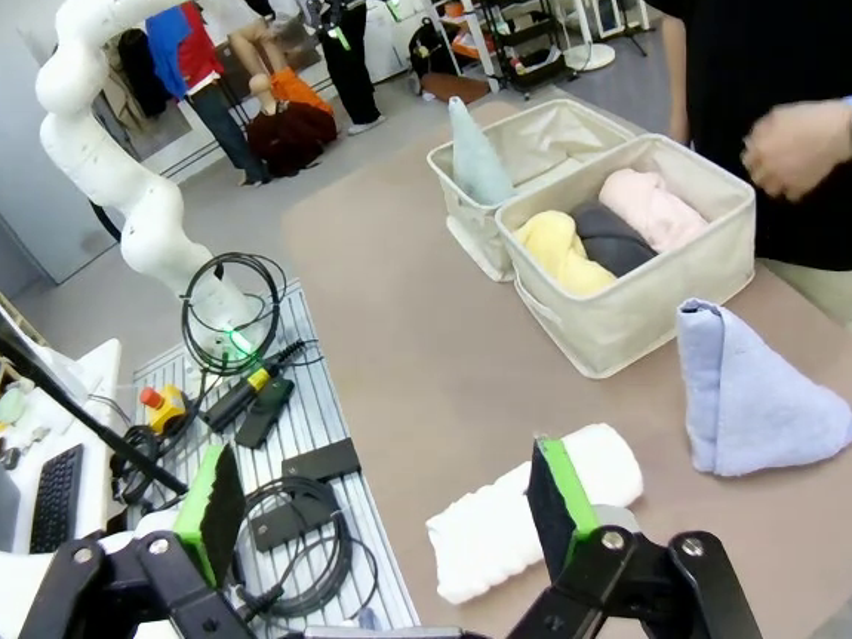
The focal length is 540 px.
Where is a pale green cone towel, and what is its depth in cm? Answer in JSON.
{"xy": [477, 153], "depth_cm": 78.7}
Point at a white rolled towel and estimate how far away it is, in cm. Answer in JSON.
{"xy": [488, 530], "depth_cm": 45.9}
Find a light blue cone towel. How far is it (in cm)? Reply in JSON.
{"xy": [753, 392], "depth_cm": 39.5}
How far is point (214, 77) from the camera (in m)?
3.33
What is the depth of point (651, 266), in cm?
51.2
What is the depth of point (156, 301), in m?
3.08
